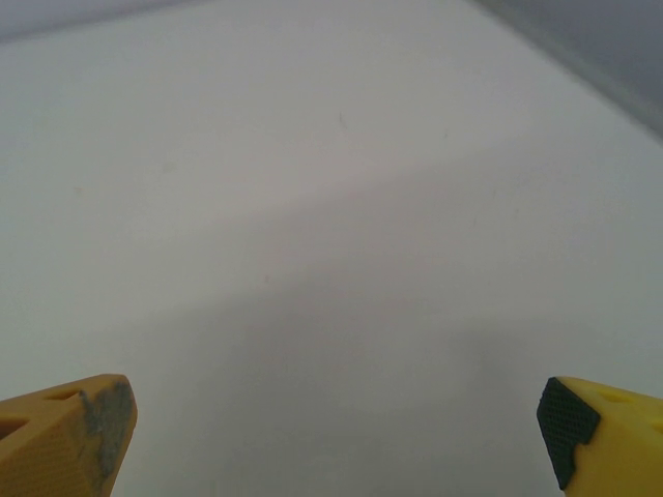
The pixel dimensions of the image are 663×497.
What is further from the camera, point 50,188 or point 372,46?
point 372,46

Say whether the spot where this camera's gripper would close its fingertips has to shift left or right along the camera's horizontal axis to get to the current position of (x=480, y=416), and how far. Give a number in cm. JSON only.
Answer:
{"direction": "right", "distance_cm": 5.1}

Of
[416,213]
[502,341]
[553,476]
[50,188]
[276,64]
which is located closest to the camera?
[553,476]

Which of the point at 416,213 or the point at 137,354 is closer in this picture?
the point at 137,354

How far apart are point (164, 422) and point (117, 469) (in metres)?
0.06

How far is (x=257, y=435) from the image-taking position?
0.472ft

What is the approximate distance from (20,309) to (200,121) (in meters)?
0.15

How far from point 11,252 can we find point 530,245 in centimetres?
25.7

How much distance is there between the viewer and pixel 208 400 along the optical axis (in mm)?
153

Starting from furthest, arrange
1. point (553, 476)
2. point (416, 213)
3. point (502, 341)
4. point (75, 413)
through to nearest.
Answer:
point (416, 213) > point (502, 341) > point (553, 476) > point (75, 413)

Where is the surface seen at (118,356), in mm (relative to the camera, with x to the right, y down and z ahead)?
(-89, 45, 166)

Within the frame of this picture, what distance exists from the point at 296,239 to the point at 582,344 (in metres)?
0.13

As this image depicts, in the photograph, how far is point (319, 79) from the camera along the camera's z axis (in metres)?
0.28

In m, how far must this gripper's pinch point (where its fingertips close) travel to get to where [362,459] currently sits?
0.06

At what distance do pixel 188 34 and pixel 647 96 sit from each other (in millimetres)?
339

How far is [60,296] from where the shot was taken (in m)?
0.19

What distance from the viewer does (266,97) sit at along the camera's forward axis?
274mm

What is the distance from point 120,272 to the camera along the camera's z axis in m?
0.19

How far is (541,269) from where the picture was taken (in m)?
0.18

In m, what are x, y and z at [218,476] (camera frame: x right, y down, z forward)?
(-0.039, 0.078, 0.137)

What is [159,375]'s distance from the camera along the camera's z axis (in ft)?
0.53

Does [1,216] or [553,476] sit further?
[1,216]

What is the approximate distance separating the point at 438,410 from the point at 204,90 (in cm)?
25.6

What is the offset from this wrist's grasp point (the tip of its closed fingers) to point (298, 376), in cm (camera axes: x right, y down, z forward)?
(-1.4, 1.4, 6.2)

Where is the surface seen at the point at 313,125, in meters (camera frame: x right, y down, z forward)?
(-0.013, -0.076, 0.251)

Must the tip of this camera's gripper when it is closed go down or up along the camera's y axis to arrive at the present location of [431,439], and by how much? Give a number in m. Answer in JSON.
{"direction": "down", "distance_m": 0.030}

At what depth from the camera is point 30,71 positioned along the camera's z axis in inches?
12.67
